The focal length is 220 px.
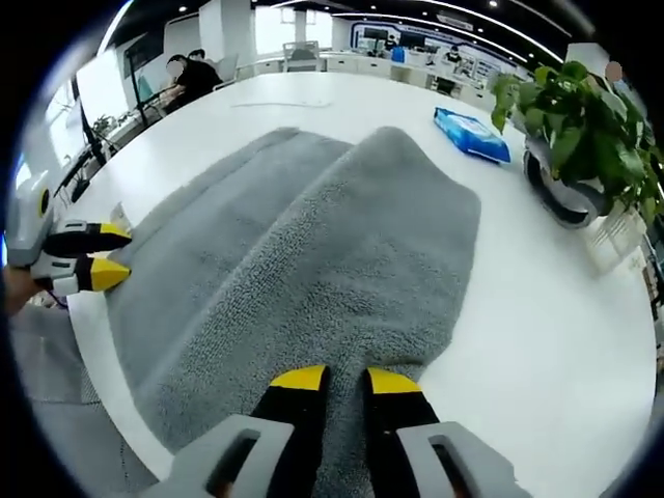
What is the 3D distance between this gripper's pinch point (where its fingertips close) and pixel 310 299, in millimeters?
47

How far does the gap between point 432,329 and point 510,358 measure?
84 millimetres

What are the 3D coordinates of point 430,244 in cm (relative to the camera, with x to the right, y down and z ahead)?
(7.0, -1.8, 16.4)

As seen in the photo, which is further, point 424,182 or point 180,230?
point 424,182

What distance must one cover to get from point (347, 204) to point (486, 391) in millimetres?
174

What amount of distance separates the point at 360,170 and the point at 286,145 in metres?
0.138

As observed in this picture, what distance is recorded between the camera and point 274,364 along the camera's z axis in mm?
106

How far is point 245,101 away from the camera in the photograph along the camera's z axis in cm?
44.1

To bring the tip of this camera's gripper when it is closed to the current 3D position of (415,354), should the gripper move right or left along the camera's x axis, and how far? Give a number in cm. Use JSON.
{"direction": "right", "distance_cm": 3.1}

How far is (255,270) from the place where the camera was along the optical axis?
0.416 feet

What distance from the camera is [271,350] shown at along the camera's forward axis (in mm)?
110

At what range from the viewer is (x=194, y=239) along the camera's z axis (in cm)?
16.1

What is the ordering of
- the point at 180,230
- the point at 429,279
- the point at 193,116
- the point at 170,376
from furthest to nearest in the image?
1. the point at 193,116
2. the point at 180,230
3. the point at 429,279
4. the point at 170,376

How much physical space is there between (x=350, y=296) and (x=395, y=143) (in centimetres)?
17.8

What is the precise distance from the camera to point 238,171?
21.9 centimetres

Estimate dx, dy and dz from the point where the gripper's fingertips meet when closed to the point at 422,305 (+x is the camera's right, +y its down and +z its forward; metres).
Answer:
(0.041, -0.031, 0.005)

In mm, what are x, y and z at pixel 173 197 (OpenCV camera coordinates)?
(-203, -84, 198)

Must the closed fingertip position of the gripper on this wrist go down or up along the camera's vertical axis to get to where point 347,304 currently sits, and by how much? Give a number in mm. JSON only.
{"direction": "up", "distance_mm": 33}

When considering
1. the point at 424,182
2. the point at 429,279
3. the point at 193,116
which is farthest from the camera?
the point at 193,116

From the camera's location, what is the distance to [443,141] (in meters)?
0.309

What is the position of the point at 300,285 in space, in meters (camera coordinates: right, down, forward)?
(-0.025, 0.012, 0.130)

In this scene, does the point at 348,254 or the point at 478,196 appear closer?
the point at 348,254

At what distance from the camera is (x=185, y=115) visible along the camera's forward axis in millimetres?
448

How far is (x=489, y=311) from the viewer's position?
14.6 cm

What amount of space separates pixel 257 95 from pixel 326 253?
25.36 inches

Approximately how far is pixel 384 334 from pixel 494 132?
0.666 metres

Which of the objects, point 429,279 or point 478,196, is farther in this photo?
point 478,196
